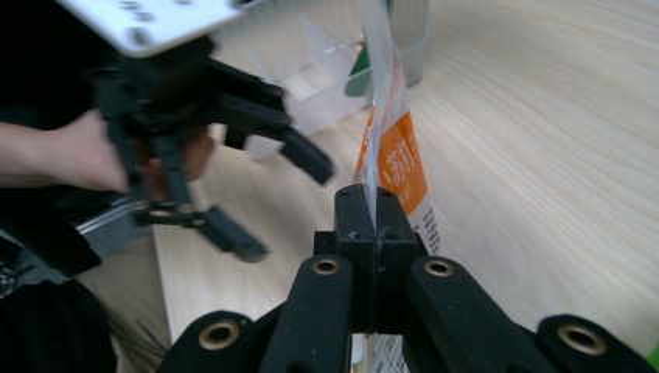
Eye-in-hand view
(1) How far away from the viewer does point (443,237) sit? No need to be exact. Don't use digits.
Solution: twenty-six centimetres
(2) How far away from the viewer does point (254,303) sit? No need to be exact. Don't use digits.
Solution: twenty-six centimetres
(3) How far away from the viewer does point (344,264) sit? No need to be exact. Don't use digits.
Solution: seven centimetres
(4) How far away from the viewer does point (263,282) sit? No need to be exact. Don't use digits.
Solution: twenty-seven centimetres
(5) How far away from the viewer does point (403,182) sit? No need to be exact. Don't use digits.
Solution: fourteen centimetres
